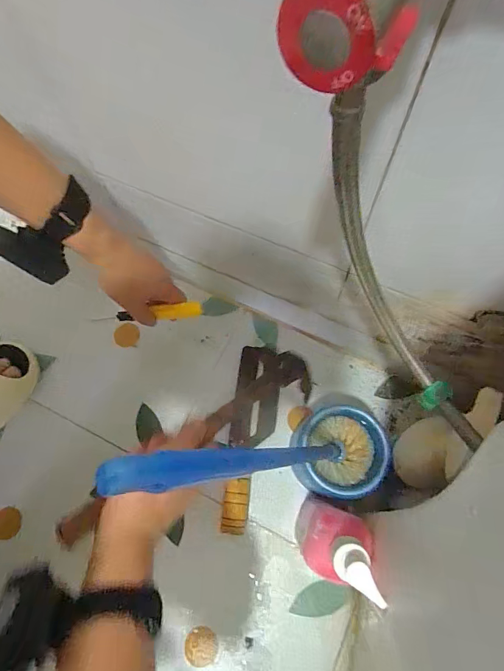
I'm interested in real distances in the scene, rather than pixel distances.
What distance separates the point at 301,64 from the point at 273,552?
520mm

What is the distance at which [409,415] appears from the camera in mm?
528

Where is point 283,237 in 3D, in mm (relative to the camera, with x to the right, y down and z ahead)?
(33, -103, 398)

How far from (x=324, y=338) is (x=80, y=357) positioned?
41.9 centimetres

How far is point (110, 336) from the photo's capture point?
0.668 metres

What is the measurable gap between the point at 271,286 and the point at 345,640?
44.0cm

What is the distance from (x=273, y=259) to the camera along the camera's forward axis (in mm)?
445

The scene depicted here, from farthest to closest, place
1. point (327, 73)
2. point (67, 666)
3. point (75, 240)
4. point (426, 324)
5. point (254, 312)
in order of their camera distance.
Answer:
point (254, 312), point (426, 324), point (75, 240), point (67, 666), point (327, 73)

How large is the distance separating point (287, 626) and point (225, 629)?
0.246 ft

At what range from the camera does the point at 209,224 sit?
44.1cm

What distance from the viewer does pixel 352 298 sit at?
0.444m

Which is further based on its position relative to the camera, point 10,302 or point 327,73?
point 10,302

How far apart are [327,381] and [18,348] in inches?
17.99

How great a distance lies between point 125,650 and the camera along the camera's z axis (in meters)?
0.227

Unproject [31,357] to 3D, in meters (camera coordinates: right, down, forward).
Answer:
(-0.323, 0.033, 0.554)

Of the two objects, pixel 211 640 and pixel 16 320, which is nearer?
pixel 211 640

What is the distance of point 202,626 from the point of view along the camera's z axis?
464 millimetres

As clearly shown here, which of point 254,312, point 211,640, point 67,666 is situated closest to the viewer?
point 67,666

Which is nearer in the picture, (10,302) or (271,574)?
(271,574)

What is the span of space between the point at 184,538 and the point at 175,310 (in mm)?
296

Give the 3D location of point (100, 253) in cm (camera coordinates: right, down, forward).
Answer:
(-15.3, -8.3, 38.2)

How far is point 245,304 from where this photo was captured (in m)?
0.592

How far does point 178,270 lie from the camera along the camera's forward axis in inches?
23.31
